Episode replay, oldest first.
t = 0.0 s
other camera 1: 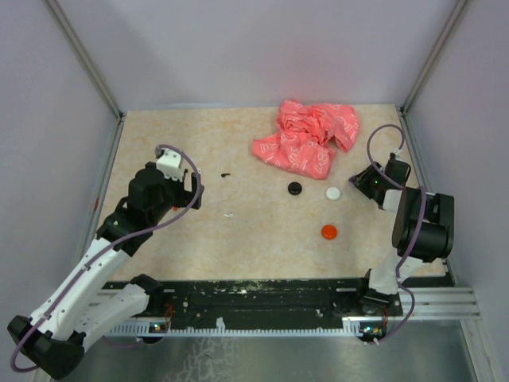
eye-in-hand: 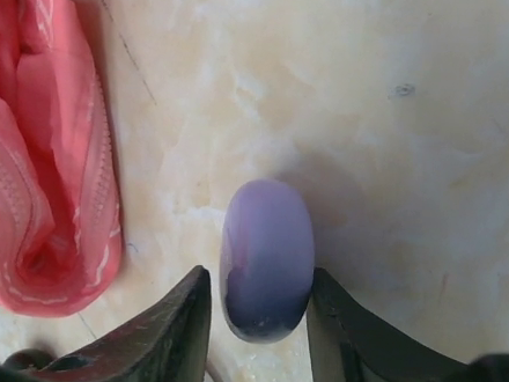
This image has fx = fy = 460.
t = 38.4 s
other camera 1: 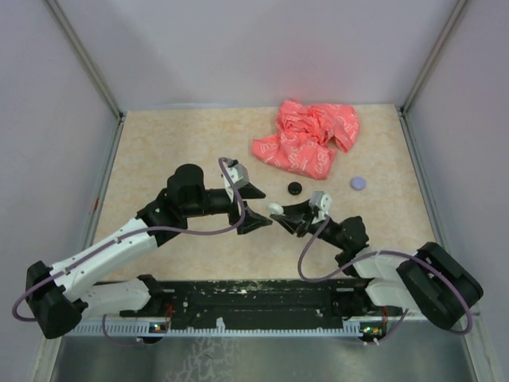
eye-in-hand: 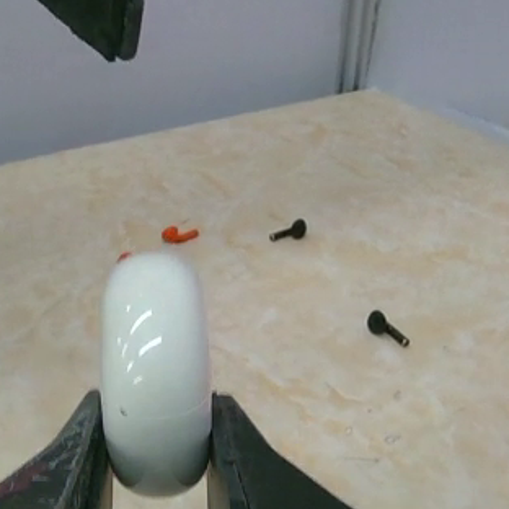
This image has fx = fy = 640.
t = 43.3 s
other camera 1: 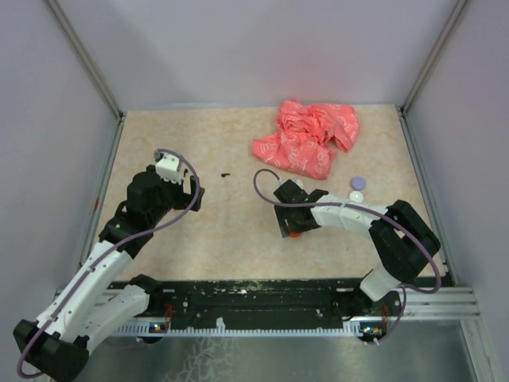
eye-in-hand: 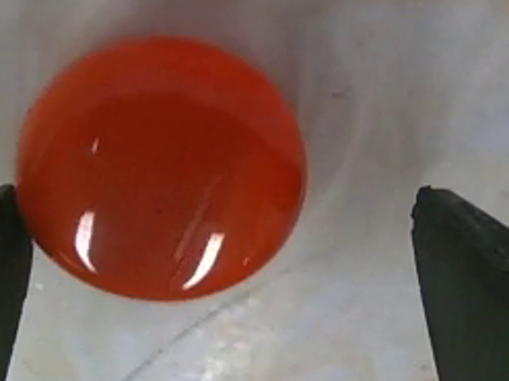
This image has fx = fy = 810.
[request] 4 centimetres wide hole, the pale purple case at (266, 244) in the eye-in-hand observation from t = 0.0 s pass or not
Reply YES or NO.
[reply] YES
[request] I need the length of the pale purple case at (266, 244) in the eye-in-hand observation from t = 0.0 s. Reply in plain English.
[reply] I'd guess 4.8 centimetres.
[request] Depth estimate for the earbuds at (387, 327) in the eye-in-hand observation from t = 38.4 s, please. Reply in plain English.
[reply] 44.7 centimetres from the camera.
